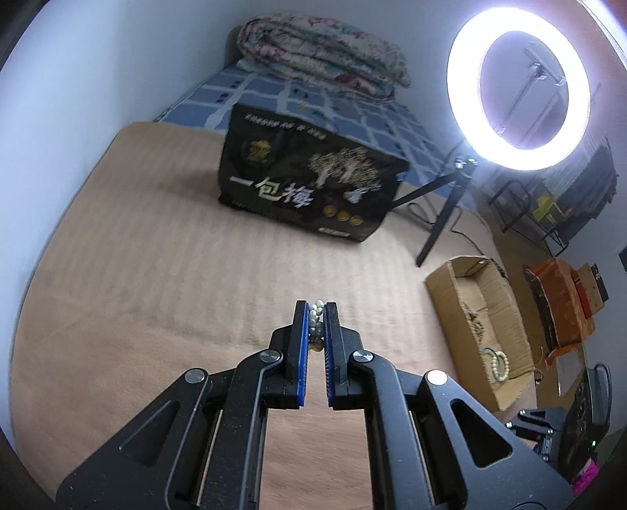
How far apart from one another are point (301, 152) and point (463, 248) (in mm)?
443

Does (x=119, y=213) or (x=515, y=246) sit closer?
(x=119, y=213)

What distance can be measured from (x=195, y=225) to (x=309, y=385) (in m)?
0.242

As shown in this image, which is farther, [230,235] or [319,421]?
[230,235]

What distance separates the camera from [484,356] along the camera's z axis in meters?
0.318

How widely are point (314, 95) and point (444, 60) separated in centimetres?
106.4

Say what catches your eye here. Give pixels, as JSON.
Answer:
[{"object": "ring light", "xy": [519, 88]}, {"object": "pearl necklace", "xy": [316, 314]}]

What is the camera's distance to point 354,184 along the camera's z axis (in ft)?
1.015

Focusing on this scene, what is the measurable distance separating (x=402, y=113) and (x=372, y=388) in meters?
1.386

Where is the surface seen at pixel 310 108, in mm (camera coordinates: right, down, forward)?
(-13, -440, 674)

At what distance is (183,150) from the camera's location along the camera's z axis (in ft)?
1.190

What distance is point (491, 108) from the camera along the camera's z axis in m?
0.224

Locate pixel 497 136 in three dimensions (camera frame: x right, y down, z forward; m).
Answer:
(0.268, -0.163, 0.249)

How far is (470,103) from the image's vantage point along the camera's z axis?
22.6 cm

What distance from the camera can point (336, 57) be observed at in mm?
748

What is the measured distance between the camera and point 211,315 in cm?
23.8

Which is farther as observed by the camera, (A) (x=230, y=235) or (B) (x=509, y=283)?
(B) (x=509, y=283)

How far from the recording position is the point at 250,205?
32.5cm
